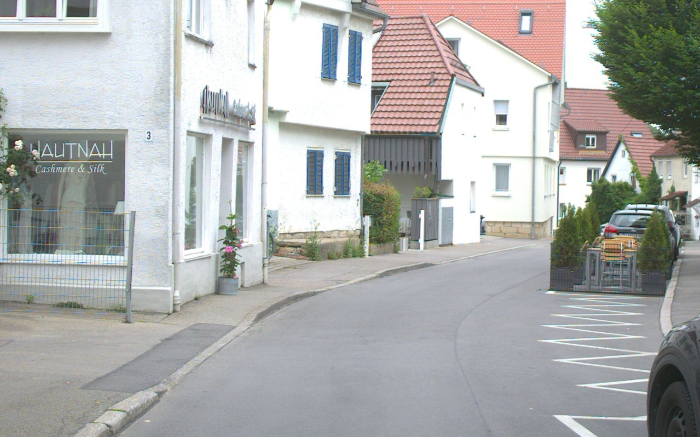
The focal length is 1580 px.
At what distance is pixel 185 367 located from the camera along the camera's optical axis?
48.7 feet

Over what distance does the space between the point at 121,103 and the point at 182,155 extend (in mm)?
1016

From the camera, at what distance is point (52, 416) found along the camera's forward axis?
35.6 feet

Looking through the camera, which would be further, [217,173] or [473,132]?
[473,132]

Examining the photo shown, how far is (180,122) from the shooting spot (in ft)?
65.4

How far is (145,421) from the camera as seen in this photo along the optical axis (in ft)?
36.6

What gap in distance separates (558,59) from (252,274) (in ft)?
180

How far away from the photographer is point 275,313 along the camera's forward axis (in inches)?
800

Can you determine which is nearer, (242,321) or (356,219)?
(242,321)

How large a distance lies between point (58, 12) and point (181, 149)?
232 inches

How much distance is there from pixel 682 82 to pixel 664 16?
6.89 feet

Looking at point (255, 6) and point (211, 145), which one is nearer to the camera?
point (211, 145)

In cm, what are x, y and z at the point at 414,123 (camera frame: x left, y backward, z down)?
(-220, -5345, -319)

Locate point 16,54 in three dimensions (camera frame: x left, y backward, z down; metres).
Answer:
(4.26, -20.11, -2.08)

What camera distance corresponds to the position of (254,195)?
26.2m

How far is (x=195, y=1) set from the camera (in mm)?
20124

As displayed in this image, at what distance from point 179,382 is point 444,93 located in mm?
41192

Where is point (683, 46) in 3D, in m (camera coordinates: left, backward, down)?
(-7.24, -34.32, -3.72)

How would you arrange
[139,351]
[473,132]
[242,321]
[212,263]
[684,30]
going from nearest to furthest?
[139,351] → [242,321] → [212,263] → [684,30] → [473,132]

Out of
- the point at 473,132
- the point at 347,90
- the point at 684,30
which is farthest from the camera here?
the point at 473,132

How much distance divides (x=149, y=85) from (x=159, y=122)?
1.58 ft

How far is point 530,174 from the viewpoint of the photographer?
72.6m

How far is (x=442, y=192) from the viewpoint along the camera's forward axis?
51277 mm
